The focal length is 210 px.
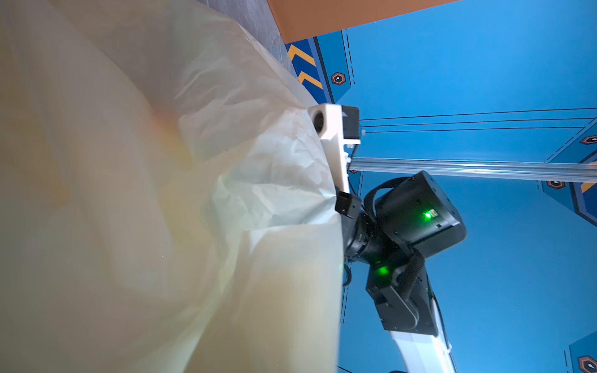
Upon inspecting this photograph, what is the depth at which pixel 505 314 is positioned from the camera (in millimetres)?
670

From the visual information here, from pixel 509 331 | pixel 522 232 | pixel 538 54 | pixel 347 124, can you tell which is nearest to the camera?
pixel 347 124

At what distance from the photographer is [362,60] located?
573mm

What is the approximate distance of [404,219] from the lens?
216 mm

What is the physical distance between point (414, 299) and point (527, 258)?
77.4cm

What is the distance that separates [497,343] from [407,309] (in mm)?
718

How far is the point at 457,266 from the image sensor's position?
756 mm

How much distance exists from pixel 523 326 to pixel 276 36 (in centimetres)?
103.4

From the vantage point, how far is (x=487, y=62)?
0.509m

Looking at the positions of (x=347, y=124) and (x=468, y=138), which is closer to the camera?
(x=347, y=124)

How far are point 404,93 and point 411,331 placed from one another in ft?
1.977

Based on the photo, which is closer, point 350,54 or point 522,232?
point 350,54

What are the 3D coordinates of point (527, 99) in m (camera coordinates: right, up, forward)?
(0.599, 0.212, 0.567)

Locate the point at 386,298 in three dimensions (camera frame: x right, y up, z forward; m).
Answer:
(0.094, -0.112, 0.229)

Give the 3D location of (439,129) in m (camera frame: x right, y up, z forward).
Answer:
(0.479, 0.181, 0.729)

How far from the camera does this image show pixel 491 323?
2.207 feet

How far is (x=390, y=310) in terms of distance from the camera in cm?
23.2

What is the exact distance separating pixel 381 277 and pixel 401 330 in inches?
2.32

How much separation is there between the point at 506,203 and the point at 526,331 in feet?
1.217

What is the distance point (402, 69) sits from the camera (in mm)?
571

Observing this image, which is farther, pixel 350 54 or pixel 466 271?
pixel 466 271

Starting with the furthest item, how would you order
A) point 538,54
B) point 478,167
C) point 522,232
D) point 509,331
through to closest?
point 478,167, point 522,232, point 509,331, point 538,54

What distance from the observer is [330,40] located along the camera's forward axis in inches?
21.47
